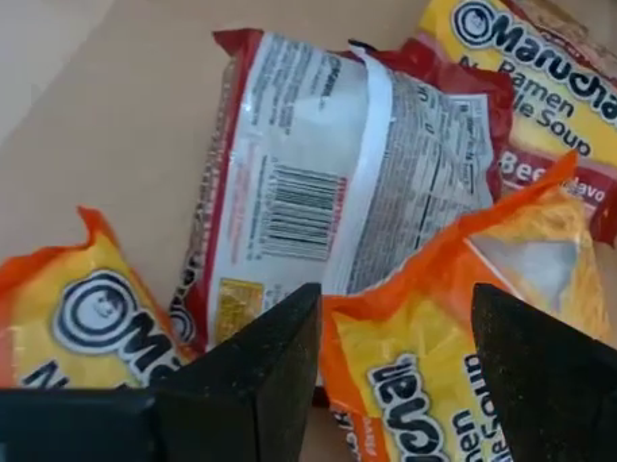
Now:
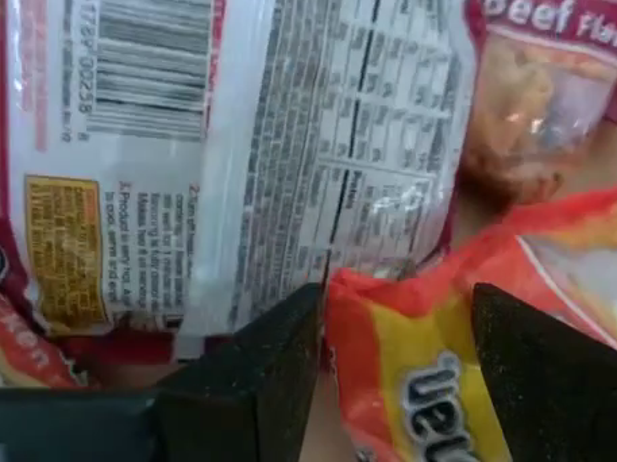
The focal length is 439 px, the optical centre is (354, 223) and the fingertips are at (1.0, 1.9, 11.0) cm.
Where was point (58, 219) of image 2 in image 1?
[236, 305]
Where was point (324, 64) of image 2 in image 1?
[400, 216]
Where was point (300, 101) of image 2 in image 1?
[384, 238]
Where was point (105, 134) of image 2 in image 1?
[271, 256]
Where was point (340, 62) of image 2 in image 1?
[409, 214]
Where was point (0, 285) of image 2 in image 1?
[190, 344]
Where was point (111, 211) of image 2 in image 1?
[267, 302]
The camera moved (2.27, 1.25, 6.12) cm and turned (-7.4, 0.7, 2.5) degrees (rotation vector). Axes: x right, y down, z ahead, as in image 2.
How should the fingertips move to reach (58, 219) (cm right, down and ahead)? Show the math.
Same point in image 1: (236, 305)
Lens distortion: small
With the camera's turn undone = (236, 305) rotated by (7.4, -0.7, -2.5) degrees = (235, 253)
Disparity in x = 235 - 58 = 177 px
Pixels from centre = 235 - 354 = -119 px
Depth = (focal length × move right - pixels from centre × move ahead) / disparity = (439 × 2.27 - (-119) × 6.12) / 177 = (996.53 - (-728.28)) / 177 = 1724.81 / 177 = 9.7 cm
Right of the camera = (x - centre x) × depth / focal length = (58 - 354) × 9.7 / 439 = -6.5 cm
Down from the camera = (y - centre y) × depth / focal length = (219 - 223) × 9.7 / 439 = -0.1 cm
From the fingertips = (right, down, depth) - fingertips = (-6.5, -0.1, 9.7) - (1.0, 1.9, 11.0) = (-7.5, -2.0, -1.3) cm
Between the fingers? no
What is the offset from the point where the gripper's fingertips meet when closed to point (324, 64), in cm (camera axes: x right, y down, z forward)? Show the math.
Same point in image 1: (400, 216)
Lens distortion: small
With the camera's turn undone = (400, 216) rotated by (7.4, -0.7, -2.5) degrees = (393, 157)
Disparity in y = 157 - 64 = 93 px
Pixels from centre = 157 - 223 = -66 px
Depth = (focal length × move down - pixels from centre × move ahead) / disparity = (439 × 1.25 - (-66) × 6.12) / 93 = (548.75 - (-403.92)) / 93 = 952.67 / 93 = 10.2 cm
Right of the camera = (x - centre x) × depth / focal length = (324 - 354) × 10.2 / 439 = -0.7 cm
Down from the camera = (y - centre y) × depth / focal length = (64 - 223) × 10.2 / 439 = -3.7 cm
From the fingertips = (right, down, depth) - fingertips = (-0.7, -3.7, 10.2) - (1.0, 1.9, 11.0) = (-1.7, -5.6, -0.8) cm
Between the fingers? no
